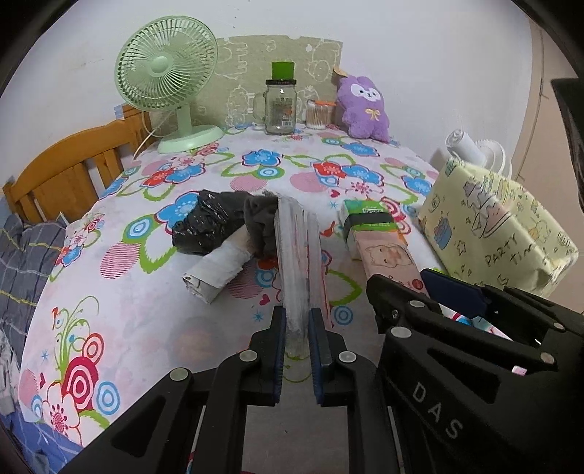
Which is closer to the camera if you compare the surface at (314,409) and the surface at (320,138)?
the surface at (314,409)
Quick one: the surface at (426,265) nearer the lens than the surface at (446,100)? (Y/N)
Y
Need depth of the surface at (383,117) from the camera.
about 0.476 metres
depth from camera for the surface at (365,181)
about 0.323 metres
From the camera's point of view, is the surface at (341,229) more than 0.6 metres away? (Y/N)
N
